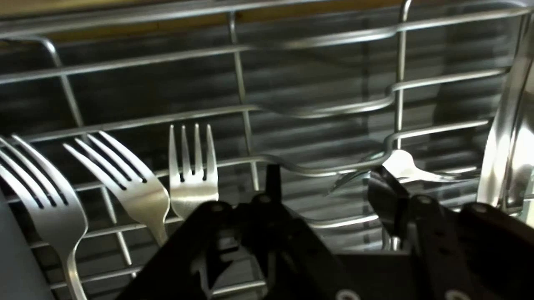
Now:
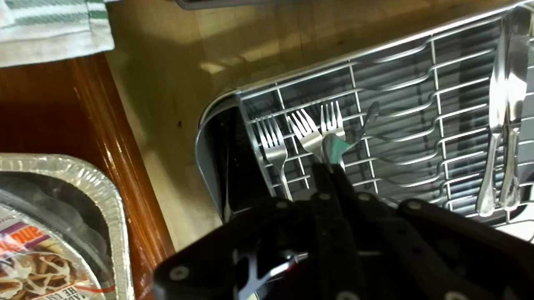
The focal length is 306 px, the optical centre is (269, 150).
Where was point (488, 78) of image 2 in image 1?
[483, 125]
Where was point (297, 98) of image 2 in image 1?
[121, 106]
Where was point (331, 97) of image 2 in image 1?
[195, 114]
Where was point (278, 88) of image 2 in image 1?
[63, 74]
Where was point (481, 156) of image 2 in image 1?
hidden
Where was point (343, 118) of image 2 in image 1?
[218, 161]
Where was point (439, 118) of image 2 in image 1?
hidden
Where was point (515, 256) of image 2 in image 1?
on the gripper
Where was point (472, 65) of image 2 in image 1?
[460, 96]
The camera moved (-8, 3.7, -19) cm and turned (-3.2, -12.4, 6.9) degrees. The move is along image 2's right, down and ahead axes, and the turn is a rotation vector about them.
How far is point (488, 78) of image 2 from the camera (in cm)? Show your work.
Match in image 1: (483, 125)
Lens distortion: small
With the camera's turn undone = (483, 125) rotated by (3.2, 12.4, -6.9) degrees = (597, 65)
Disparity in x = 597 - 488 = 109 px
Pixels from centre = 597 - 269 = 328 px
Depth = (focal length · move right - pixels from centre · move ahead) / disparity = (306 · (-8) - 328 · (-19)) / 109 = (-2448 - (-6232)) / 109 = 3784 / 109 = 34.7 cm
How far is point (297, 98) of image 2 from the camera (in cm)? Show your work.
Match in image 1: (121, 106)
Lens distortion: small
With the camera's turn undone = (121, 106) rotated by (3.2, 12.4, -6.9) degrees = (190, 106)
Disparity in x = 190 - 297 = -107 px
Pixels from centre = 190 - 269 = -79 px
Depth = (focal length · move right - pixels from centre · move ahead) / disparity = (306 · (-8) - (-79) · (-19)) / (-107) = (-2448 - 1501) / (-107) = -3949 / (-107) = 36.9 cm
